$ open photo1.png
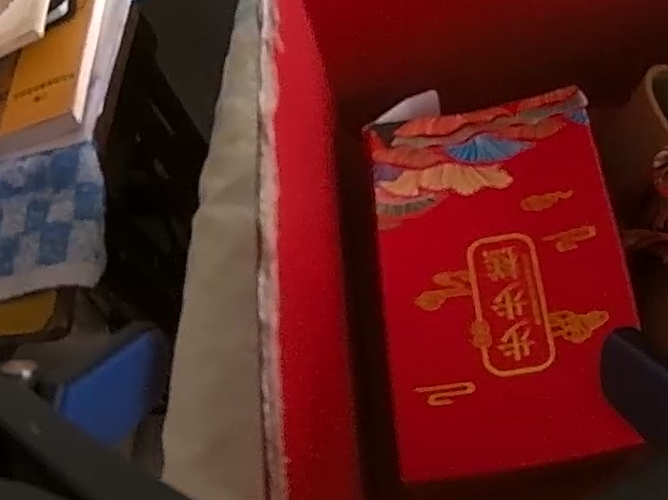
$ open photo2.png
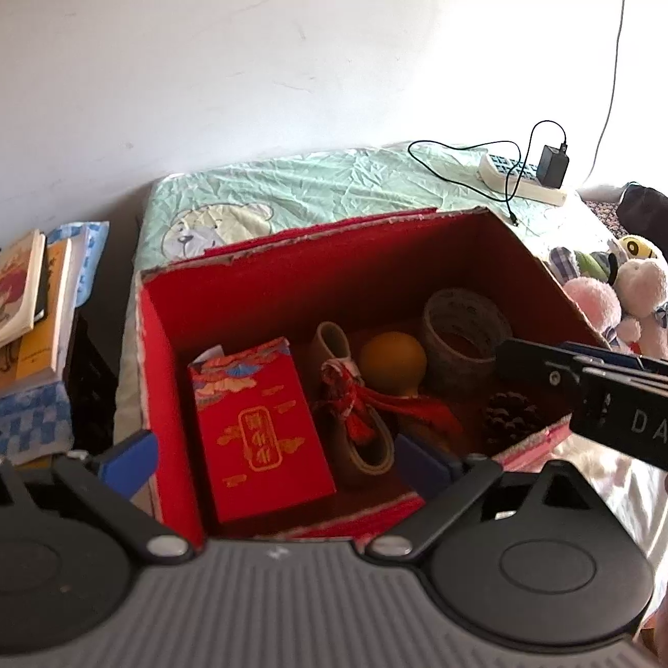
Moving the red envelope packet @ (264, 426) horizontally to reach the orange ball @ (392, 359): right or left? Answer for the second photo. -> right
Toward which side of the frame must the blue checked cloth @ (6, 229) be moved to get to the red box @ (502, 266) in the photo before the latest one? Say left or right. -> right
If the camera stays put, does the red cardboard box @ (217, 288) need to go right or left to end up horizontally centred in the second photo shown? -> right
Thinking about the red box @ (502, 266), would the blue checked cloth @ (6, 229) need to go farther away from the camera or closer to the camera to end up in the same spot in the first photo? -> closer
